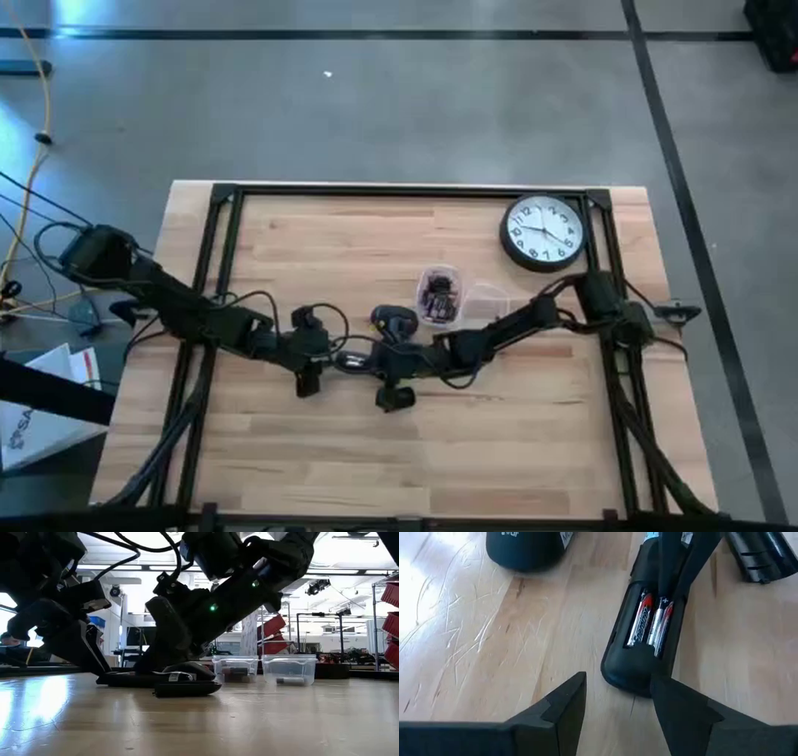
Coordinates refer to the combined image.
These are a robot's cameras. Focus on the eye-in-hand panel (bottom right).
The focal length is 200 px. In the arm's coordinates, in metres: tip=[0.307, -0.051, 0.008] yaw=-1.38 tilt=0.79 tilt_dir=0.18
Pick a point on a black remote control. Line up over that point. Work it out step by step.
Black remote control: at (644, 638)
Where the gripper would land: (617, 684)
Offset right in the picture ≈ 0.017 m
Offset up in the picture ≈ 0.026 m
Picture right, in the arm's axes = (cos(yaw), sin(yaw)) = (cos(-1.38), sin(-1.38)) = (0.190, -0.982)
Picture up, in the arm's axes = (-sin(yaw), cos(yaw)) = (0.982, 0.190)
Move = offset right × picture right + offset up × picture up = 0.017 × (0.190, -0.982) + 0.026 × (0.982, 0.190) = (0.029, -0.012) m
Target = tip + move = (0.307, -0.051) + (0.029, -0.012) = (0.336, -0.063) m
Distance to move = √(0.029² + (-0.012)²) = 0.031 m
Already lined up (within 0.02 m)? 0.031 ≥ 0.02, so no
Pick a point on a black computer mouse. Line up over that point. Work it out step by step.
Black computer mouse: at (527, 547)
Where the gripper would land: (617, 684)
Offset right in the picture ≈ -0.062 m
Offset up in the picture ≈ 0.095 m
Picture right, in the arm's axes = (cos(yaw), sin(yaw)) = (cos(-1.38), sin(-1.38)) = (0.190, -0.982)
Picture up, in the arm's axes = (-sin(yaw), cos(yaw)) = (0.982, 0.190)
Move = offset right × picture right + offset up × picture up = -0.062 × (0.190, -0.982) + 0.095 × (0.982, 0.190) = (0.082, 0.079) m
Target = tip + move = (0.307, -0.051) + (0.082, 0.079) = (0.389, 0.028) m
Distance to move = √(0.082² + 0.079²) = 0.114 m
Already lined up (within 0.02 m)? 0.114 ≥ 0.02, so no
